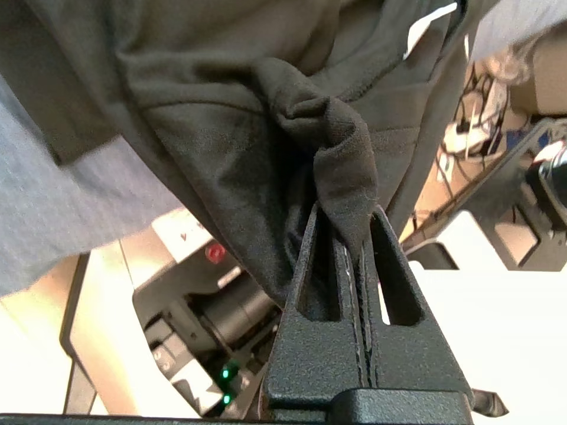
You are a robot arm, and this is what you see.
The direct distance between the surface at column 170, row 244 and the surface at column 52, row 401 works out to 27 centimeters.
From where the picture was taken, the surface at column 207, row 329 is about 64 centimeters away.
Of the surface at column 467, row 156 and the surface at column 2, row 35, the lower depth value goes to the surface at column 2, row 35.
The distance from the camera to the surface at column 192, row 371 minus the distance to the surface at column 523, row 168 comes out to 20 centimeters.
The vector from the surface at column 2, row 35 to the surface at column 467, row 156 has a length of 125 centimeters.
From where the picture was taken, the surface at column 52, row 401 is about 55 centimeters away.
Relative to the camera, the surface at column 170, row 244 sits at a depth of 55 centimeters.
